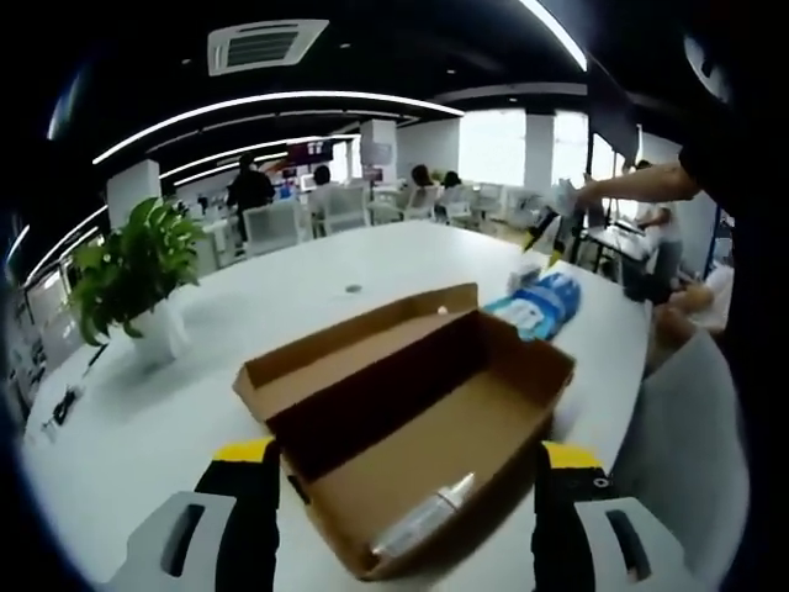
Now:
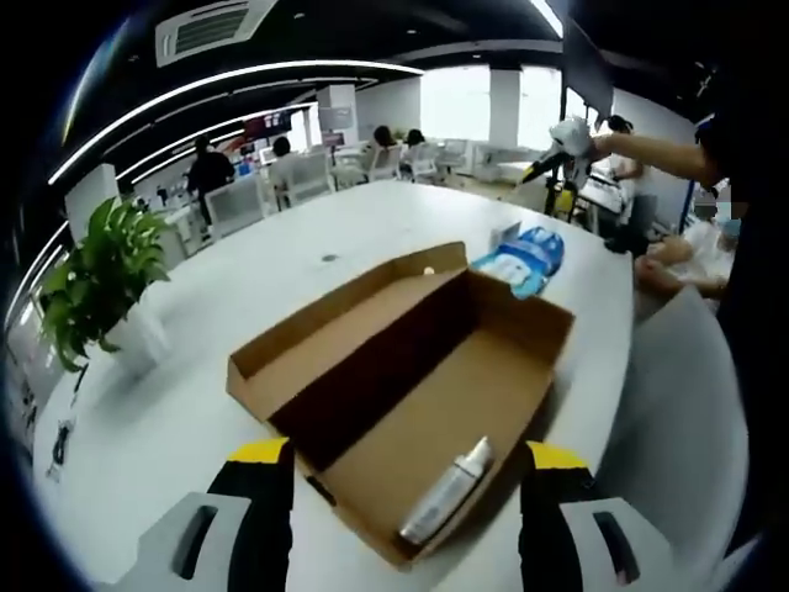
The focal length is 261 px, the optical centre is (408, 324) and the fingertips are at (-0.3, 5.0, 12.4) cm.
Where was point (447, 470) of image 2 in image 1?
[430, 498]
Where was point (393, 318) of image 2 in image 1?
[398, 348]
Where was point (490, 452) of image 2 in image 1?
[473, 487]
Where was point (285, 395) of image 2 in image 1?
[287, 402]
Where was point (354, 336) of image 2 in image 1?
[361, 360]
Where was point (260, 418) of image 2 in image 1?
[259, 419]
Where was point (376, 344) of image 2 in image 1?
[380, 369]
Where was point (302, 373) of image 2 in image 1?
[308, 386]
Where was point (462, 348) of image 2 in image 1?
[465, 386]
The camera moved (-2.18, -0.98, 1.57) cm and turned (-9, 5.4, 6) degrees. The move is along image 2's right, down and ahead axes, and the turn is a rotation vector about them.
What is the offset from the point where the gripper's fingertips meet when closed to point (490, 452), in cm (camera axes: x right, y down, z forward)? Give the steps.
Match in image 1: (473, 487)
Lens distortion: too large to triangulate
Estimated depth ≈ 23.1 cm
Right of the camera ≈ 8.2 cm
Down from the camera ≈ 12.8 cm
Offset = (right, down, depth) - fingertips = (8.2, 12.8, 23.1) - (-0.3, 5.0, 12.4) = (8.5, 7.8, 10.7) cm
Between the fingers? no
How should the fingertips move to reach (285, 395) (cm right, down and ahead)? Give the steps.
Match in image 1: (287, 402)
Lens distortion: too large to triangulate
Estimated depth ≈ 20.2 cm
Right of the camera ≈ -10.6 cm
Down from the camera ≈ 6.1 cm
Offset = (right, down, depth) - fingertips = (-10.6, 6.1, 20.2) - (-0.3, 5.0, 12.4) = (-10.3, 1.1, 7.8) cm
Between the fingers? no
